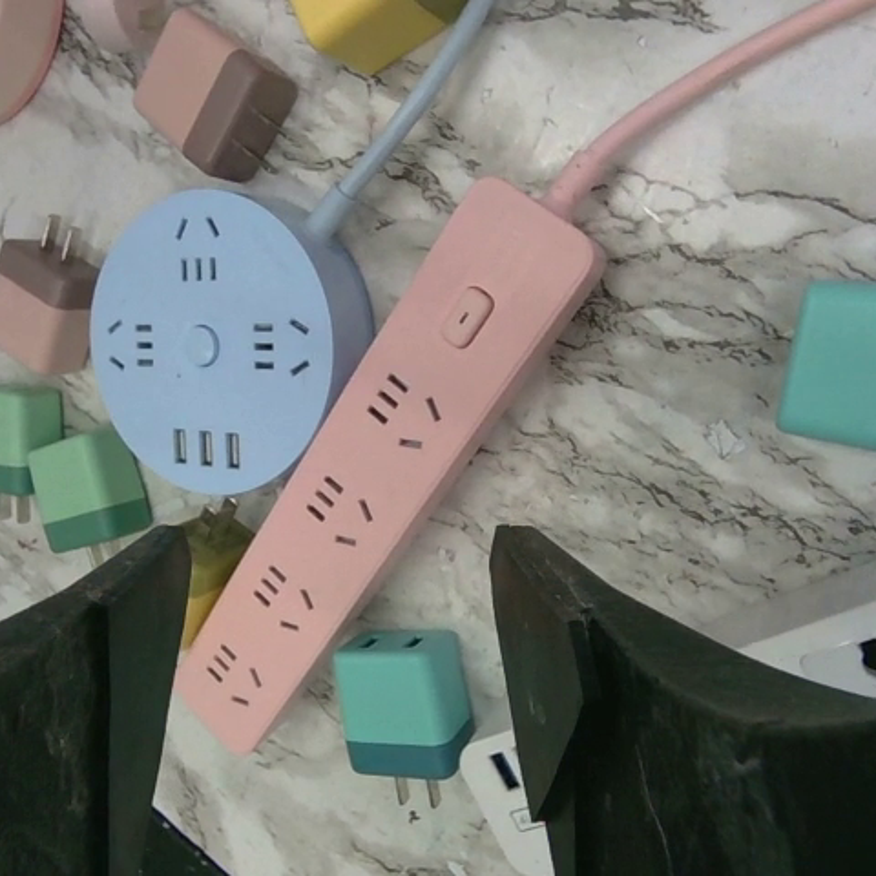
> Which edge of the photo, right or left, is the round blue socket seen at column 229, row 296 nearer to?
left
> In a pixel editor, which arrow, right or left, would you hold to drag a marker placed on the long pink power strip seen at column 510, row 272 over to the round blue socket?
left
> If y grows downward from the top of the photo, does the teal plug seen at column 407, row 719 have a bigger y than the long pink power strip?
yes
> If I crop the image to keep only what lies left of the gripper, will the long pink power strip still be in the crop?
no
